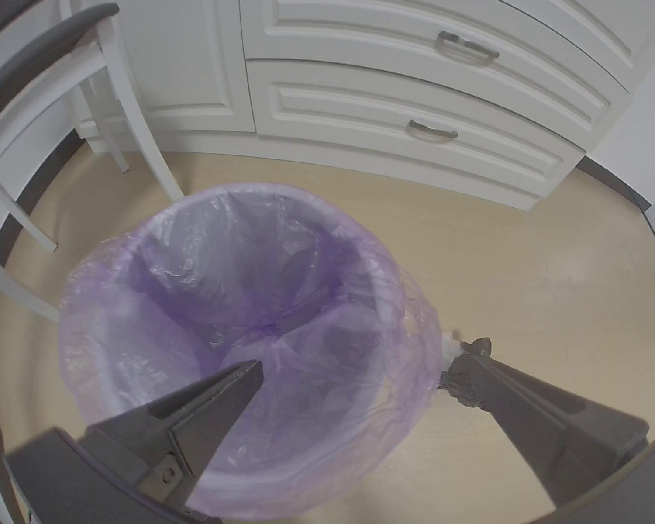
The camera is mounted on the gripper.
Operator: Taking 100 mm as the threshold, is the surface at <160, 274> beyond it from the camera?
Options: No | Yes
Robot: Yes
Operator: Do you think the surface at <425, 257> or the surface at <393, 53> is closer to the camera?
Options: the surface at <425, 257> | the surface at <393, 53>
Robot: the surface at <393, 53>
Operator: what's the real distance the surface at <425, 257> to the surface at <393, 53>
Options: 785 mm | 395 mm | 1562 mm | 3106 mm
Robot: 395 mm
